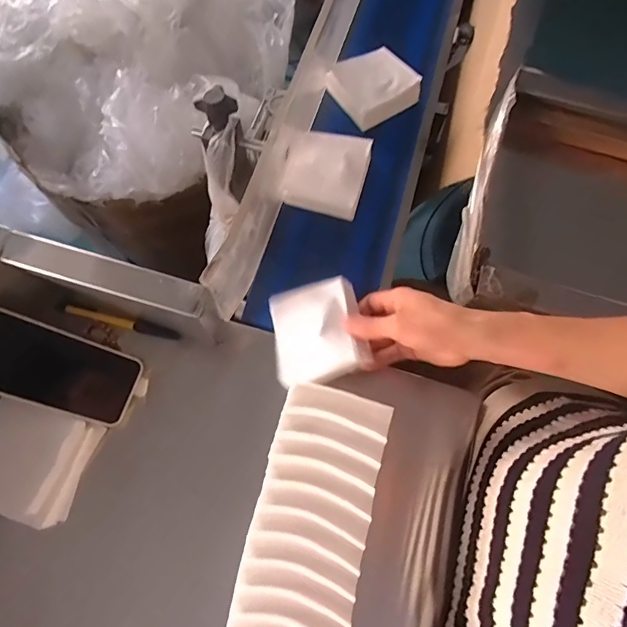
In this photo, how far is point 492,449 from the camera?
0.428 metres

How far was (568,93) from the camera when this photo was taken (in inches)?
20.95

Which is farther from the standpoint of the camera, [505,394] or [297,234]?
[297,234]

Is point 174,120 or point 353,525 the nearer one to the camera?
point 353,525

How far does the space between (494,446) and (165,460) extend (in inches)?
15.53

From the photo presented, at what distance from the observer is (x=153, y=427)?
0.552 meters

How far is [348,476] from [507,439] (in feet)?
0.533

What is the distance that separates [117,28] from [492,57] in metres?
0.619

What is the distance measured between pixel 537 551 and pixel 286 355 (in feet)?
0.934

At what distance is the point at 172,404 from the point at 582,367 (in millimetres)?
448

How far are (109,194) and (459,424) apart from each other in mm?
771

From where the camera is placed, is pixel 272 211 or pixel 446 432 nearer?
pixel 272 211

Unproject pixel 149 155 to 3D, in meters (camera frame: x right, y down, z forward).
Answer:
(-0.292, -0.281, 0.784)

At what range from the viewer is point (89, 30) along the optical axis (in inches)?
30.37

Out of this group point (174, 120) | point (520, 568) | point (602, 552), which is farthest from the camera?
point (174, 120)

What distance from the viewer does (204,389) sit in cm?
55.2

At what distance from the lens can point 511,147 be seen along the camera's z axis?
2.047 ft

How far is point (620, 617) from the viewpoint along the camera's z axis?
0.213 metres

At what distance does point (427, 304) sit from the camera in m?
0.419

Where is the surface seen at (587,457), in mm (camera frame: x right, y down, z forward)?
(179, 94, 287)

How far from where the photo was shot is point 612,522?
238 mm

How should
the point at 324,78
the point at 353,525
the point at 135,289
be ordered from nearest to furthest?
the point at 353,525
the point at 135,289
the point at 324,78

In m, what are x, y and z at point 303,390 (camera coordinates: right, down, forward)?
(-0.009, 0.070, 0.400)
